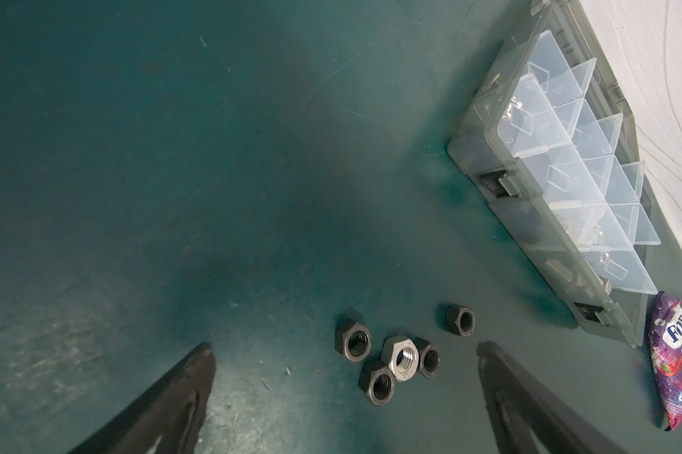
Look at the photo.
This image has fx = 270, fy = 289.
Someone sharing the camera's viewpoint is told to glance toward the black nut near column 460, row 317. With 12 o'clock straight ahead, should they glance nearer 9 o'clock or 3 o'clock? 3 o'clock
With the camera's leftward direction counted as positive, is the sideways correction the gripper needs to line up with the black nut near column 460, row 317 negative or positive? negative
